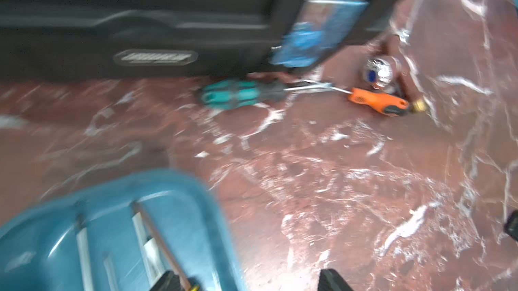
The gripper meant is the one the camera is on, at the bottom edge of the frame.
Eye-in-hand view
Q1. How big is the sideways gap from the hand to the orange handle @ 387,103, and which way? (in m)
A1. It comes to 0.184 m to the right.

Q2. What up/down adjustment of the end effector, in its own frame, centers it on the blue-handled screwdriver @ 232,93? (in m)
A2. It's 0.028 m up in the gripper's frame.

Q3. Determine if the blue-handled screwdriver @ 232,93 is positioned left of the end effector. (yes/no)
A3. yes

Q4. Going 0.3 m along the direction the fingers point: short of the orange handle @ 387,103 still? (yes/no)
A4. no

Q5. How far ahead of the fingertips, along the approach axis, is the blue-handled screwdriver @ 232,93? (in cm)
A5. I'd say 17.6 cm.

